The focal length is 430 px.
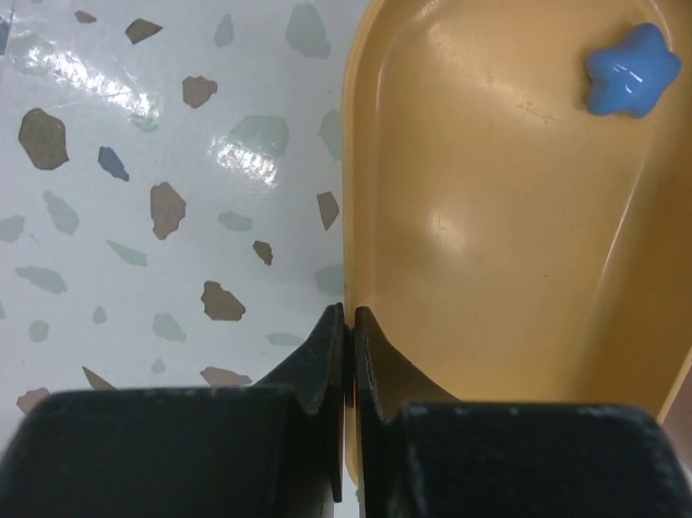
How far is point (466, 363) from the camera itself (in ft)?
0.566

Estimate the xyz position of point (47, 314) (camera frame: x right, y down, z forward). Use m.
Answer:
(-0.115, 0.021, 0.165)

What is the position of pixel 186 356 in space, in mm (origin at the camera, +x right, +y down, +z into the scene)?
(-66, 40, 177)

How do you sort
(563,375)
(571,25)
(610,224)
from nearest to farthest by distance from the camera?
(571,25) → (610,224) → (563,375)

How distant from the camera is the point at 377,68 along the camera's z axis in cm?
12.5

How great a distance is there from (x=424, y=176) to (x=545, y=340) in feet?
0.281

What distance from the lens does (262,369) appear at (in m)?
0.182

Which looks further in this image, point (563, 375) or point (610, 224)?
point (563, 375)

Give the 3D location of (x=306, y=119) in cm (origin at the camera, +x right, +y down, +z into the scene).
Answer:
(-1.2, -4.4, 13.5)

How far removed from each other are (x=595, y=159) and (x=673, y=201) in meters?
0.029

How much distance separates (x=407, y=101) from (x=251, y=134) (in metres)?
0.050

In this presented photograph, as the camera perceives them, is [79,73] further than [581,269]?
No

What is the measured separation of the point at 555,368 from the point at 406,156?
11.0 centimetres

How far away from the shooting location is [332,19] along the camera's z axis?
122mm

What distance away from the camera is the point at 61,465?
0.031 m

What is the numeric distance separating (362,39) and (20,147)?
0.365 ft

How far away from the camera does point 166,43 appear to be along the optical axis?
12.4cm

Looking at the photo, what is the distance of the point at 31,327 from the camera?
0.167 metres

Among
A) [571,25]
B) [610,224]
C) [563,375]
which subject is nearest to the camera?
[571,25]

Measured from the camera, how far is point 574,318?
0.164m

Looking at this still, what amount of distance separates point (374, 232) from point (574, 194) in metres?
0.068

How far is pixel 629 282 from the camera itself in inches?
6.02

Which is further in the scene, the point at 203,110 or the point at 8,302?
the point at 8,302
